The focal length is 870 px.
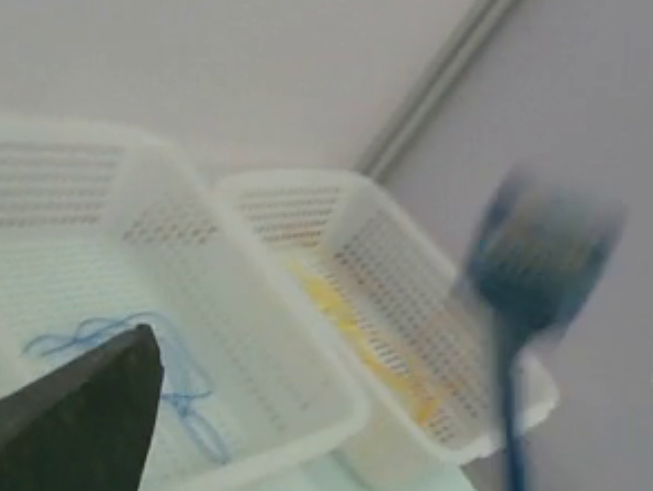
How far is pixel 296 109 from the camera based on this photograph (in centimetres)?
89.9

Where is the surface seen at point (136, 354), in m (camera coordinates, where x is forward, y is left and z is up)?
(0.140, 0.030, -0.017)

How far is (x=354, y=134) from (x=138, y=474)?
86.0cm

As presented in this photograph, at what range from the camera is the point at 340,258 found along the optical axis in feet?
3.330

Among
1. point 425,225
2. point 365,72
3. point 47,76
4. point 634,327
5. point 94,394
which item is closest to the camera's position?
point 94,394

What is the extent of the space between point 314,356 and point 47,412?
61.3 centimetres

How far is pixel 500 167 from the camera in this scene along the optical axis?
0.940m

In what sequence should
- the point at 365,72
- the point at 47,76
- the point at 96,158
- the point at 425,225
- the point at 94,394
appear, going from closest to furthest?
the point at 94,394
the point at 47,76
the point at 96,158
the point at 365,72
the point at 425,225

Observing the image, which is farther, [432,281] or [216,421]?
[432,281]

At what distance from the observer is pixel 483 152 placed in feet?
3.131

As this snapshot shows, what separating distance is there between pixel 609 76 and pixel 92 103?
0.497m

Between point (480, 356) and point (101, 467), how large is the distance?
2.715 ft

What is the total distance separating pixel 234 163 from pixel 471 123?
267 millimetres

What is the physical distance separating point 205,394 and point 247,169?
0.904 ft

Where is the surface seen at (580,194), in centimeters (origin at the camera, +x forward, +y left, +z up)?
(87.9, -26.4, 5.3)

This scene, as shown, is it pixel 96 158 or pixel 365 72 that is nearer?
pixel 96 158

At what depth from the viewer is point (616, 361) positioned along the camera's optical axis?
0.855 metres

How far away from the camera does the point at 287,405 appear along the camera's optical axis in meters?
0.726

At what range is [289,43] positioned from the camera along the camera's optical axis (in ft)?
2.697

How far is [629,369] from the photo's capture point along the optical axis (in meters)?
0.847

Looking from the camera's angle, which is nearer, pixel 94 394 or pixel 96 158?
pixel 94 394

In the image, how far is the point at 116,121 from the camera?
779mm

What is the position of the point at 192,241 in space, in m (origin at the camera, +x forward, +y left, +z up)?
(0.792, 0.118, 0.004)
